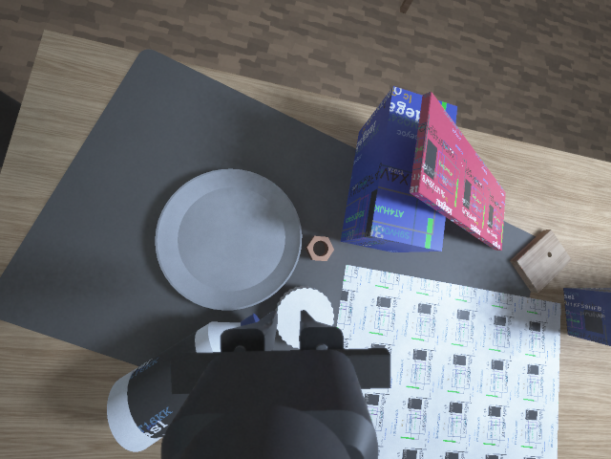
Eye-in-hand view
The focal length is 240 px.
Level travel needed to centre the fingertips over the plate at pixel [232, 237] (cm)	7.6cm
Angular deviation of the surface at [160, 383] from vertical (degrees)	64°
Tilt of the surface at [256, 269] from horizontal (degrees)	0°
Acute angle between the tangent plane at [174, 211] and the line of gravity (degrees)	60°
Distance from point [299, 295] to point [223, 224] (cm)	10.8cm
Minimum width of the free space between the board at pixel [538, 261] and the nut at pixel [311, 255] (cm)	23.8cm
